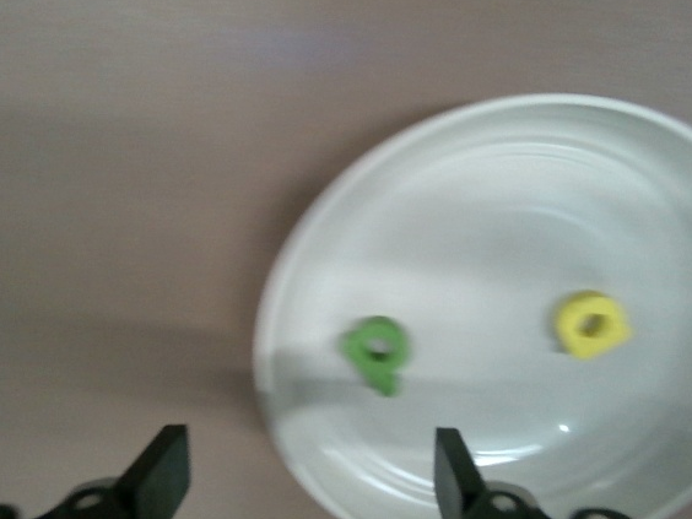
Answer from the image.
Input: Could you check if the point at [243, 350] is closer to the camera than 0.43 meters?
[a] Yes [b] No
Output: [a]
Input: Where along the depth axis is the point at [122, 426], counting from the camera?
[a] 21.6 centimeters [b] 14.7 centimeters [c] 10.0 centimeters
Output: [a]
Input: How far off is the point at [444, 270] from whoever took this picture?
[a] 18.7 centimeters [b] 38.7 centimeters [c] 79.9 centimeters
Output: [a]
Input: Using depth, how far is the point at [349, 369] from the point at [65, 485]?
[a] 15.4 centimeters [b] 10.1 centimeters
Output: [a]
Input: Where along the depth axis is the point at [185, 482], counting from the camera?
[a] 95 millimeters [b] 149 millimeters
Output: [b]
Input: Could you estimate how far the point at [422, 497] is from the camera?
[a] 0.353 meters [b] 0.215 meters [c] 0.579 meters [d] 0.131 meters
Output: [b]
